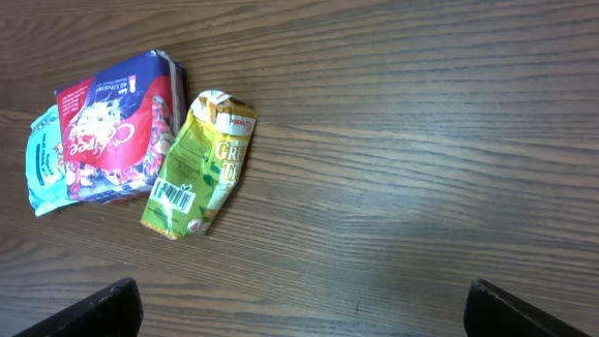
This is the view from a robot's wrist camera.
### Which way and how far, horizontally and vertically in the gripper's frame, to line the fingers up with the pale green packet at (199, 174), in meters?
0.091 to the left / 0.052 down

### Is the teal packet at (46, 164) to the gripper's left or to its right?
left

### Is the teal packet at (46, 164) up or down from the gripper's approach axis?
down

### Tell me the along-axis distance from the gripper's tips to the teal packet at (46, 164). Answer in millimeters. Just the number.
259

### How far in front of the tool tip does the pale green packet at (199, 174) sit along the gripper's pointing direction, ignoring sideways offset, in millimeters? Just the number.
198

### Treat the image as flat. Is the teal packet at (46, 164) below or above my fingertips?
above

